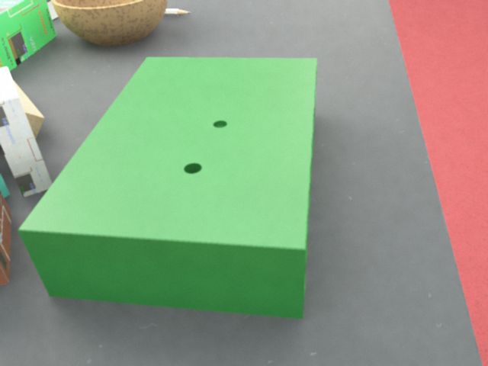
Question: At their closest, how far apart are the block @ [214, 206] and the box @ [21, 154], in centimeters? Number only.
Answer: 4.3

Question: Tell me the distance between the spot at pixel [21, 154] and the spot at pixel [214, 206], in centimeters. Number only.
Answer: 15.7

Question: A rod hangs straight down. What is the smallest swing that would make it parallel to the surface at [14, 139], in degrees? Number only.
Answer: 0

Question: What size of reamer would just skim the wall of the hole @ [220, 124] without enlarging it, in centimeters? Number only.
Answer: 0.9

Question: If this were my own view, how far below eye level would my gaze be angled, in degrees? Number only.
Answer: 38

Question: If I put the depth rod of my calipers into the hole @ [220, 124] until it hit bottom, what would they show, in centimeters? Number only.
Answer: 0.3

